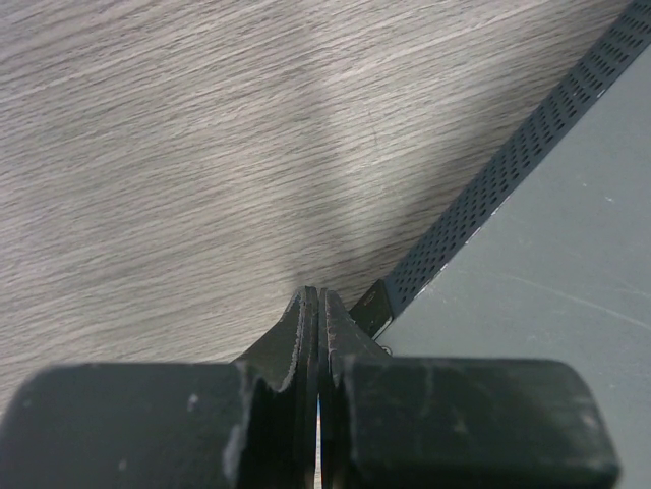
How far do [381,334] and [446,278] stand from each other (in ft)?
0.095

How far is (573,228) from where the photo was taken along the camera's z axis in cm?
12.7

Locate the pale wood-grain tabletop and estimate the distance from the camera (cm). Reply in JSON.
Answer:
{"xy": [153, 143], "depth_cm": 16.8}

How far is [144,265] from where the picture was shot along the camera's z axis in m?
0.179

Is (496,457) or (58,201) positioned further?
(58,201)

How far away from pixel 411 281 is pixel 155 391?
0.121m

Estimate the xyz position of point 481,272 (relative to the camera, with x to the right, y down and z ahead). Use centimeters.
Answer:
(5.1, 0.9, 13.2)

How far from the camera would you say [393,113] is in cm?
16.0

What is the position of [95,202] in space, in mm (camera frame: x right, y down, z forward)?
(-102, -20, 174)

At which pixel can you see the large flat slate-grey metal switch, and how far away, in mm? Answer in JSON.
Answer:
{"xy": [549, 336], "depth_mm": 137}

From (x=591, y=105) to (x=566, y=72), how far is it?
0.045m

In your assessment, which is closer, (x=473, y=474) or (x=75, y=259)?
(x=473, y=474)

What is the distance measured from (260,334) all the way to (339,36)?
0.131 metres

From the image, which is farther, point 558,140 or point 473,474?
point 558,140

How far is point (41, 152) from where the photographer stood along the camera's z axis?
0.561 ft

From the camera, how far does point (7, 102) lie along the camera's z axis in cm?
16.8

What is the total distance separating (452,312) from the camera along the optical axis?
0.135m

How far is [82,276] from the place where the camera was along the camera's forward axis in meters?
0.182

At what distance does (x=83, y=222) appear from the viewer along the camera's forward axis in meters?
0.176
